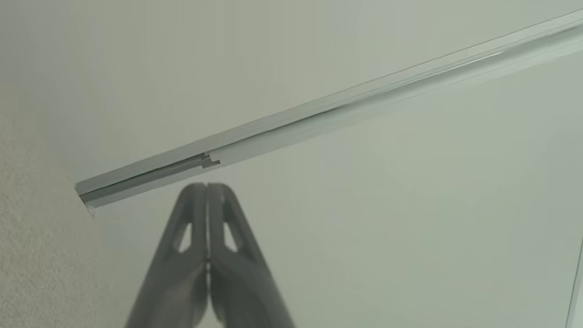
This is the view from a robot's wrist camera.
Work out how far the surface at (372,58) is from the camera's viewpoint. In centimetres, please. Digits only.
79.1
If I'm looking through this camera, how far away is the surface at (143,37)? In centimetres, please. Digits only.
63.8
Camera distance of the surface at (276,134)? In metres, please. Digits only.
0.817
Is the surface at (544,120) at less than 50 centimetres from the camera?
No.
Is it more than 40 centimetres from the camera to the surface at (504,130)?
Yes.
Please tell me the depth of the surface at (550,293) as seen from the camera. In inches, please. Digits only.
47.8
